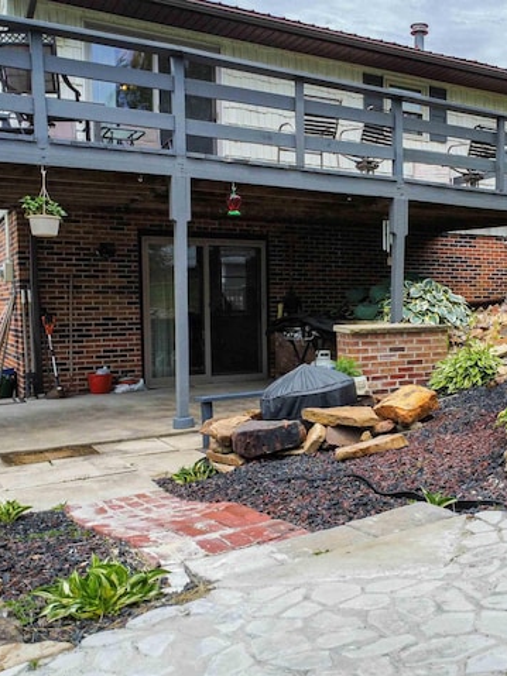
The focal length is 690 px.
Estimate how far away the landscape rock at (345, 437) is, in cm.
558.6
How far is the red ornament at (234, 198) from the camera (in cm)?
734.0
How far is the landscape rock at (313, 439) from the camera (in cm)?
551.6
